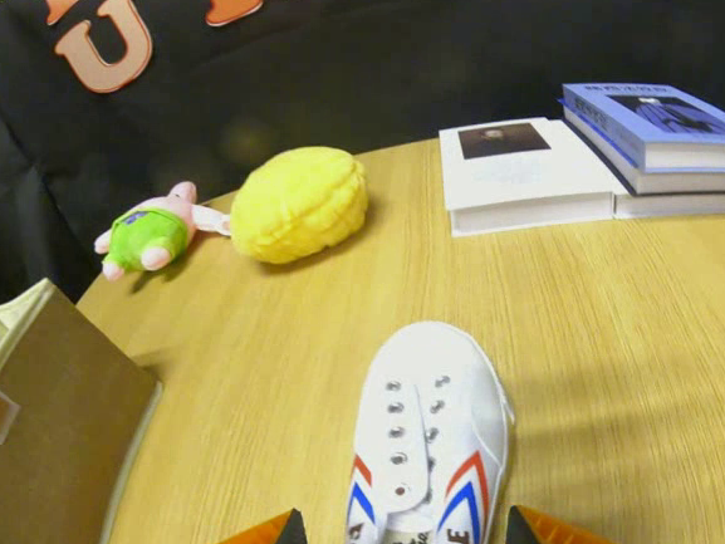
Is the point at (445, 184) nearer the camera than the shoe at (422, 485), or is it the reverse?
Answer:
the shoe at (422, 485)
Is the point at (256, 211) nearer the camera than the point at (152, 228), or is it the reverse?
Answer:
the point at (256, 211)
Is the point at (107, 523) nearer the camera than the point at (393, 460), or is it the reverse?
Answer:
the point at (393, 460)
Is the table at (718, 385) nearer the camera than the point at (283, 435), or is it the reverse?
Answer:
the table at (718, 385)
